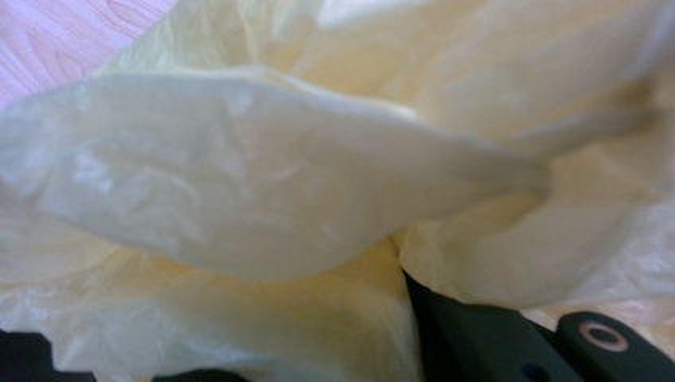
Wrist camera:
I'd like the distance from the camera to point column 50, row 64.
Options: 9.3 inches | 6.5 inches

9.3 inches

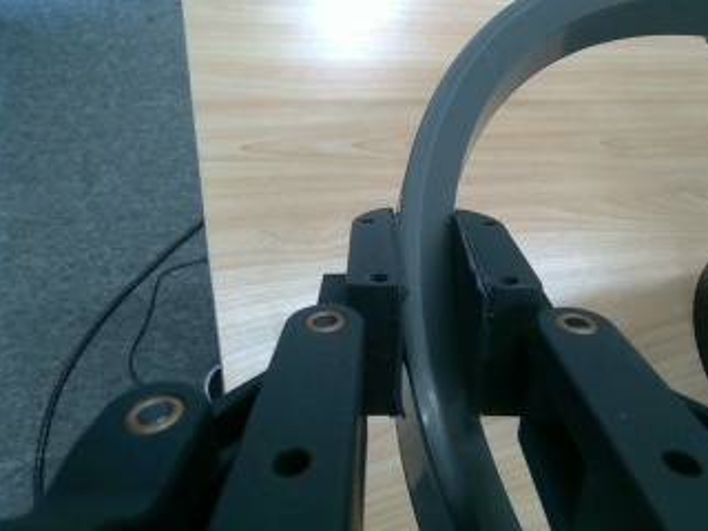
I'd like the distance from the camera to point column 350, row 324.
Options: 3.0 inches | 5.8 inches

3.0 inches

